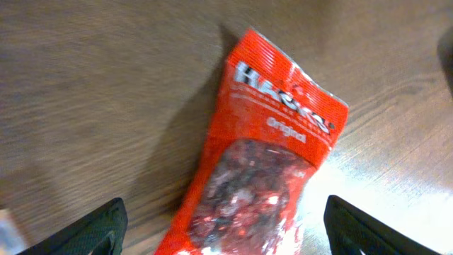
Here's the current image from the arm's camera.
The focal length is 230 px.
The left/right gap between the gripper fingers and the red bag at 279,120 measures 3.5 centimeters right.
The z-distance from the camera to the red bag at 279,120 is 15.3 centimeters.
